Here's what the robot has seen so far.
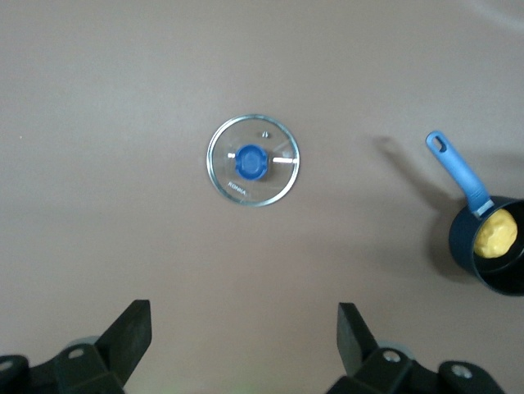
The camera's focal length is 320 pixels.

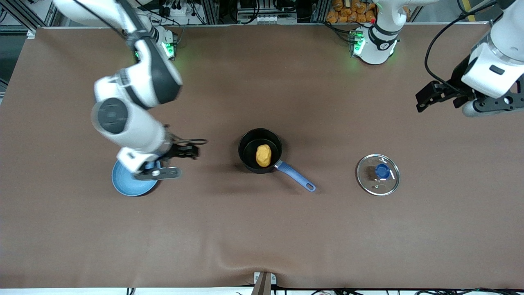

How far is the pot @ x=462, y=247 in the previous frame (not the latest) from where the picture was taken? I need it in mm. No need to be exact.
about 558 mm

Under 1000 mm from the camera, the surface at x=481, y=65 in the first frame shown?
yes

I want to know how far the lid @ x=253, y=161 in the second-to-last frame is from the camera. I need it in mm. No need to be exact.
about 546 mm

